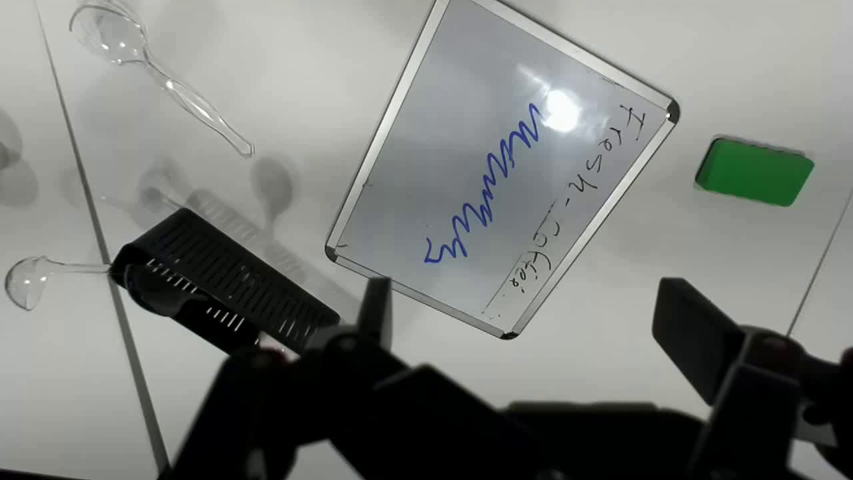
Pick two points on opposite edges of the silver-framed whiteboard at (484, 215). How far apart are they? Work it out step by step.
Actual size ≈ 36.1 cm
Endpoints: (440, 310), (566, 39)
Apparent size = √((566 - 440)² + (310 - 39)²) = 299 px
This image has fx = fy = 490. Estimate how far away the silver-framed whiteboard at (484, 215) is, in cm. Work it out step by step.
Depth = focal length · actual size / apparent size = 490 · 36.1 / 299 = 59.2 cm
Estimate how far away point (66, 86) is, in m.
0.574
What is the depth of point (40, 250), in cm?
68.1
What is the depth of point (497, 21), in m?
0.498
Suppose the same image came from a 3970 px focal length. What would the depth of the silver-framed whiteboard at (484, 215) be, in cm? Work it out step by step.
Depth = focal length · actual size / apparent size = 3970 · 36.1 / 299 = 479.3 cm
